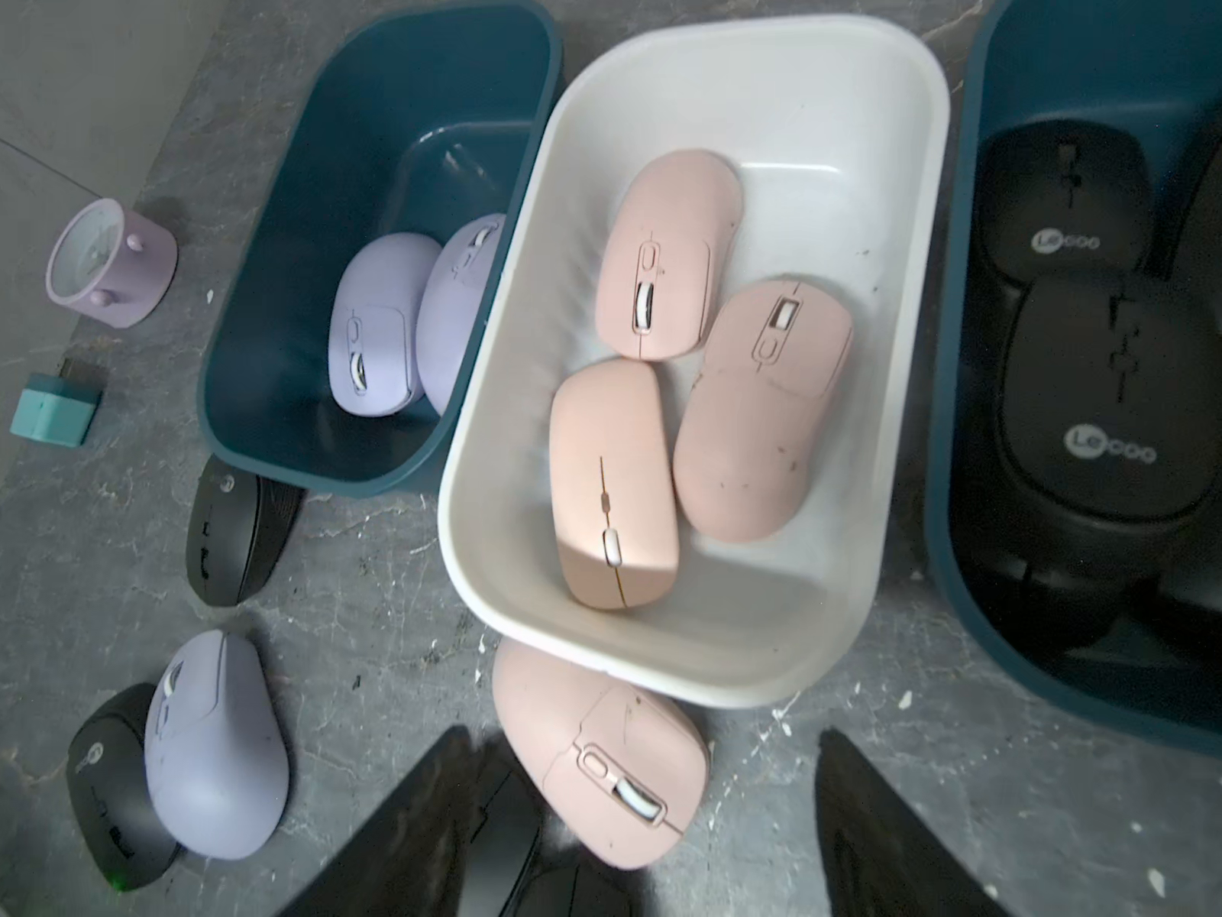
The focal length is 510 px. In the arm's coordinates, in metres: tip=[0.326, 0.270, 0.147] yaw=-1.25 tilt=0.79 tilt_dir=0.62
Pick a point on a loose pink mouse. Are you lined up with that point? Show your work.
Loose pink mouse: at (602, 756)
Spot straight below the gripper: (716, 699)
Gap right in the image: about -0.050 m
Gap up in the image: about -0.026 m
Image right, in the arm's axes = (cos(yaw), sin(yaw)) = (cos(-1.25), sin(-1.25)) = (0.315, -0.949)
Image up, in the arm's axes = (-sin(yaw), cos(yaw)) = (0.949, 0.315)
Move = gap right * image right + gap up * image up = -0.050 * (0.315, -0.949) + (-0.026) * (0.949, 0.315) = (-0.040, 0.039) m
Target = tip + move = (0.326, 0.270) + (-0.040, 0.039) = (0.286, 0.309) m
Distance to move = sqrt((-0.040)^2 + 0.039^2) = 0.056 m
Lined up (within 0.02 m)? 0.056 >= 0.02, so no
